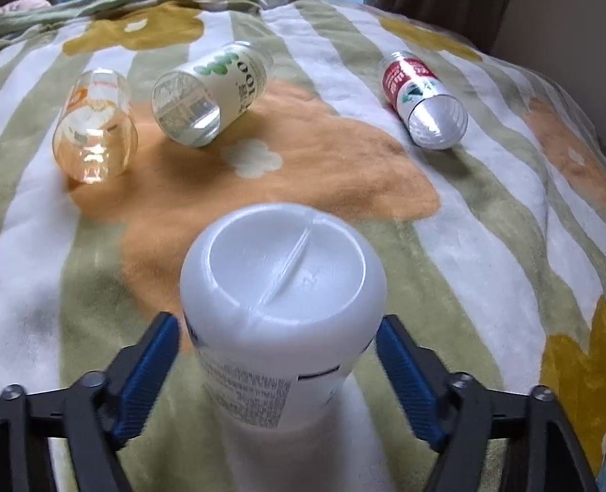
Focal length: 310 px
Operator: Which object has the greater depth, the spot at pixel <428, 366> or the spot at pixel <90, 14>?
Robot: The spot at pixel <90, 14>.
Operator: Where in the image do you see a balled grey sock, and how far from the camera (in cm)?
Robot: Not in the image.
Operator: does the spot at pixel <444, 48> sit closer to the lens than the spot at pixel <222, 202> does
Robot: No.
